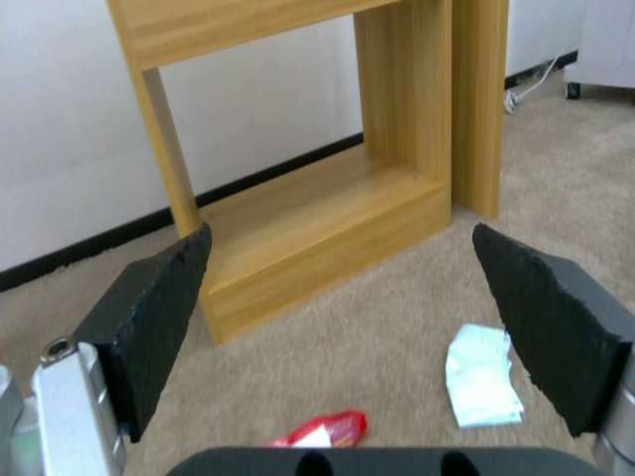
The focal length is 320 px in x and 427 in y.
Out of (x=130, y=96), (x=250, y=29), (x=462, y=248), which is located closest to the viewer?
(x=250, y=29)

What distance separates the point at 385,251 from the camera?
2.466ft

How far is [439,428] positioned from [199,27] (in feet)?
1.87

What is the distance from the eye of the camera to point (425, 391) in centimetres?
49.5

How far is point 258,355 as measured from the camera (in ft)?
1.98

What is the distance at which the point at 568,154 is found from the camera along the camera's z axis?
956mm

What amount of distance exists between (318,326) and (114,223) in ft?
2.81

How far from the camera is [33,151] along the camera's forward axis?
3.149ft

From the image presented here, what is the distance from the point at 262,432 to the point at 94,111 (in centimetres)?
93.5

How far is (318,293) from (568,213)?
1.991ft

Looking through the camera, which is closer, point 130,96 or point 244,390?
point 244,390

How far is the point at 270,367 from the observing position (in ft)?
1.89

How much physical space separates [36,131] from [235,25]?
0.83 meters

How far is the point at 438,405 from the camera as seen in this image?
1.565 ft

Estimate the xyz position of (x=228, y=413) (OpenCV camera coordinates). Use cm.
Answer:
(-14.6, 21.4, 52.3)

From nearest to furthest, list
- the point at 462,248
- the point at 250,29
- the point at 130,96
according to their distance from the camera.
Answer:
the point at 250,29
the point at 462,248
the point at 130,96

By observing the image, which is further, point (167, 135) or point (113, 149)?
point (113, 149)

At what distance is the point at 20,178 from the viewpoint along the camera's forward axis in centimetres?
97.1

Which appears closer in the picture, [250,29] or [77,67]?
[250,29]

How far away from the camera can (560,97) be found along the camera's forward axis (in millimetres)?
1331

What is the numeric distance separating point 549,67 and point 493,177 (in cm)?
127.6

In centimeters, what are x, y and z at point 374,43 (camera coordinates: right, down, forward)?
(14.8, -38.6, 84.5)

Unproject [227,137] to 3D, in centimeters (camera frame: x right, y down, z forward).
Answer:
(-32.9, -27.6, 117.1)
